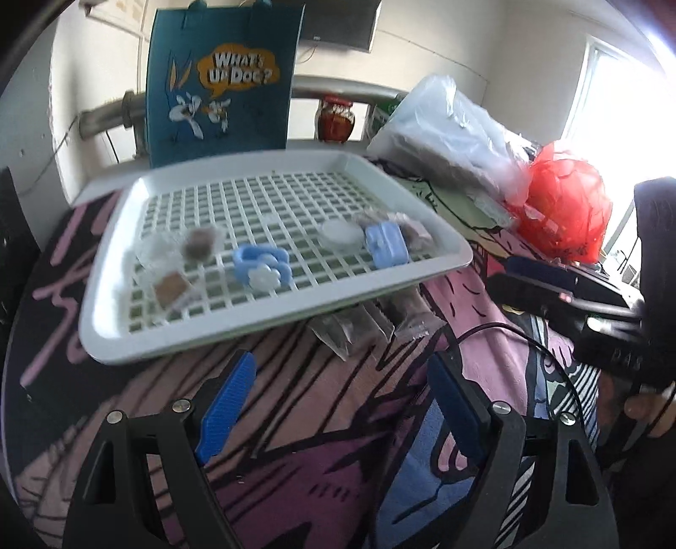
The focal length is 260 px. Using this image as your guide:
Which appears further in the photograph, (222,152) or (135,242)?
(222,152)

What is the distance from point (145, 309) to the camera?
144 mm

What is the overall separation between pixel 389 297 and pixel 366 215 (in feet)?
0.292

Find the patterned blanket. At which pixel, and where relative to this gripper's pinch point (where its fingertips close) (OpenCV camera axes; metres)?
(347,406), offset (0.005, 0.038, 0.011)

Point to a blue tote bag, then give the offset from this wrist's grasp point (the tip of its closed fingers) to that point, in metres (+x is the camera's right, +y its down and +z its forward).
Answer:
[220, 80], offset (-0.197, -0.369, 0.166)

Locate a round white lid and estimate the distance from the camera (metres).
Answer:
[340,235], 0.218 metres

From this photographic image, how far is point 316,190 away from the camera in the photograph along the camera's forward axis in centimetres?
29.6

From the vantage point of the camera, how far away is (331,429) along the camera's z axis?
13.0 centimetres

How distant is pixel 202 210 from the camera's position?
23.5cm

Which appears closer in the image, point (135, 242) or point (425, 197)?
point (135, 242)

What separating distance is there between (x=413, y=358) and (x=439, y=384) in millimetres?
77

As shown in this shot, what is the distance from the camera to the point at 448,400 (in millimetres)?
87

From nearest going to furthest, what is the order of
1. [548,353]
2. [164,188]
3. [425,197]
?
[548,353] → [164,188] → [425,197]

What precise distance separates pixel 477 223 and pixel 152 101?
21.46 inches

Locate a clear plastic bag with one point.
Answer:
(456, 131)

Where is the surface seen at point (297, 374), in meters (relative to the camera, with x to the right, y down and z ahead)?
(-0.026, 0.055, 0.151)

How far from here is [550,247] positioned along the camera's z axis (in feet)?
1.051

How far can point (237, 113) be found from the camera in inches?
13.81

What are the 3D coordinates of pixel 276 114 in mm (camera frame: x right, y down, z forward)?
(-111, -298, 378)

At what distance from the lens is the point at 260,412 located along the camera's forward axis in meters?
0.129

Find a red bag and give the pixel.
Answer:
(562,211)

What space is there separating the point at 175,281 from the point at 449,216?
0.336 metres

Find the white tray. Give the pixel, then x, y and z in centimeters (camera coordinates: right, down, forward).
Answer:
(274, 307), at (-3.5, 1.3, 13.6)
